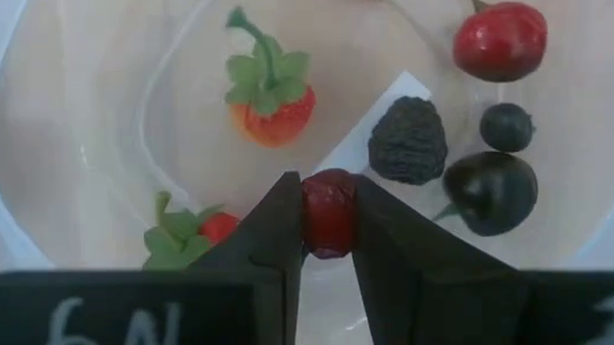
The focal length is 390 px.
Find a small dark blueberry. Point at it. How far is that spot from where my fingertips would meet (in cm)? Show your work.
Where the fingertips would meet: pixel (333, 199), depth ~ 10.9 cm
Small dark blueberry: pixel (506, 126), depth ~ 11.6 cm
Forward = object depth - fingertip depth = 11.6 - 10.9 = 0.7 cm
Right of the fingertips ~ 5.3 cm
Down from the fingertips ~ -2.1 cm
Straight-line distance = sqrt(forward**2 + right**2 + down**2) = sqrt(0.7**2 + 5.3**2 + (-2.1)**2) = 5.7 cm
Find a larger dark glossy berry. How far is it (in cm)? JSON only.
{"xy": [492, 191], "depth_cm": 11.6}
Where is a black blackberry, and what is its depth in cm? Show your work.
Pixel: (408, 141)
Edges: (400, 182), (418, 98)
Span in pixels = sqrt((418 - 400)**2 + (182 - 98)**2) = 86 px
Actual span ~ 2.8 cm
Depth = focal length * actual span / span in pixels = 390 * 2.8 / 86 = 12.7 cm
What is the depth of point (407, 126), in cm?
12.1
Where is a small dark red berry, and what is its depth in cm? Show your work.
Pixel: (328, 210)
Edges: (328, 170), (331, 257)
Span in pixels = sqrt((331 - 328)**2 + (257 - 170)**2) = 87 px
Actual span ~ 2.2 cm
Depth = focal length * actual span / span in pixels = 390 * 2.2 / 87 = 9.9 cm
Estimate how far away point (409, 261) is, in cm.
6.2
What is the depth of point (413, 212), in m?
0.079
